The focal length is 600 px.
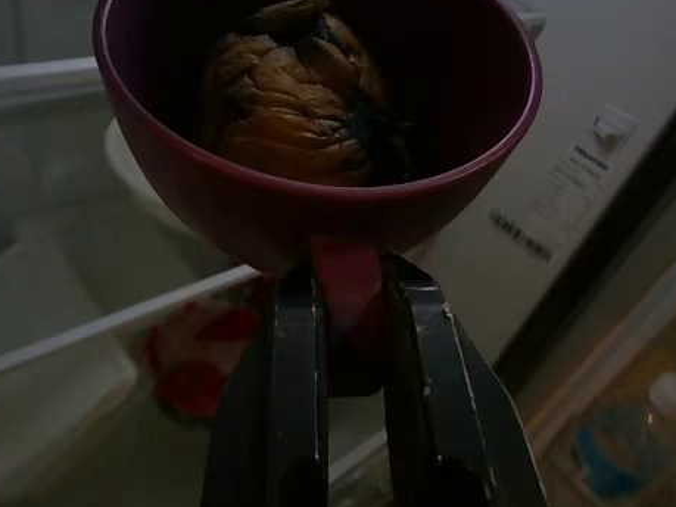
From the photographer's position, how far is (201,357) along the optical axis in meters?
0.536

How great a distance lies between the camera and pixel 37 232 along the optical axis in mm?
490

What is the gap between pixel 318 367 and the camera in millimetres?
76

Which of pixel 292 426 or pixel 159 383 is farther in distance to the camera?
pixel 159 383

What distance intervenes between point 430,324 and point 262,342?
2.3 centimetres

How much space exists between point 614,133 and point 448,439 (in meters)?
0.423

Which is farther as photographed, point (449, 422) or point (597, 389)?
point (597, 389)

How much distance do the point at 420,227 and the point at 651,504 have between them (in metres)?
0.411

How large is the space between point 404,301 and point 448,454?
2.5 centimetres

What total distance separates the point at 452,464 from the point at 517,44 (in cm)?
10.4

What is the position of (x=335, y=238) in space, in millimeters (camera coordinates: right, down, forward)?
(-1, -3, 109)

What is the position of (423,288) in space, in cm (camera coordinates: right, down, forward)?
(1.3, 0.5, 9.0)

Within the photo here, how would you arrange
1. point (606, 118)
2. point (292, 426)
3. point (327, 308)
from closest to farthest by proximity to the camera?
point (292, 426)
point (327, 308)
point (606, 118)

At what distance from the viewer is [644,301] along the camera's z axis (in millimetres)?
428

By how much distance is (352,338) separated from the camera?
9.5cm

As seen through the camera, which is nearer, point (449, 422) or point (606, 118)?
point (449, 422)

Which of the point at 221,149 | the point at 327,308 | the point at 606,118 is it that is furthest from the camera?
the point at 606,118

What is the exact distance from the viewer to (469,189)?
0.116 meters

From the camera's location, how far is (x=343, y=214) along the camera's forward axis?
0.334 ft

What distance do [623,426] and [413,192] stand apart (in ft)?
1.314

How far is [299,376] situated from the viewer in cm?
7.4

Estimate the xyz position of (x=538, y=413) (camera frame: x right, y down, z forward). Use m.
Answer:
(0.173, 0.138, 0.531)

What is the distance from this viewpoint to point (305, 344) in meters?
0.078
